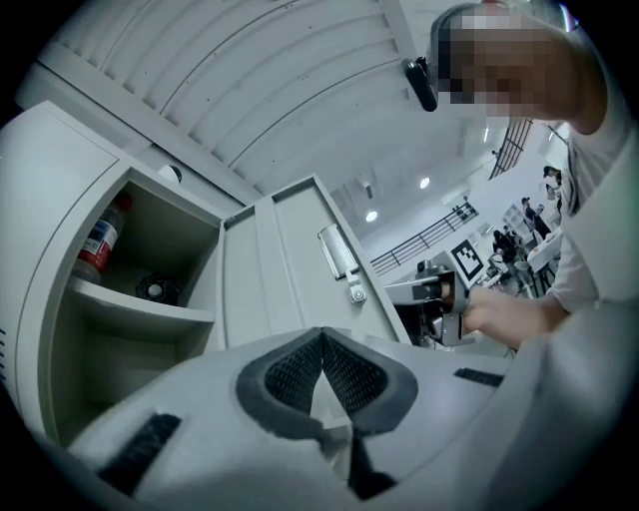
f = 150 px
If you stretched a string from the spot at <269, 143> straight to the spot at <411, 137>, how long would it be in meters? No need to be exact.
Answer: Approx. 1.4m.
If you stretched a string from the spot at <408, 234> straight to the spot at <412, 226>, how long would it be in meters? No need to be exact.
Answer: Approx. 0.4m.
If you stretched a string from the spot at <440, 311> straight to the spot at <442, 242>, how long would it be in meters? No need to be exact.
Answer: Approx. 6.8m.
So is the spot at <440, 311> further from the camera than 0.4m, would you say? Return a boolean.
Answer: False
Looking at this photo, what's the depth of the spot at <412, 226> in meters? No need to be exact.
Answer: Approx. 5.9m.
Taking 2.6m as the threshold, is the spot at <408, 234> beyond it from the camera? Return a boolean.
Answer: True
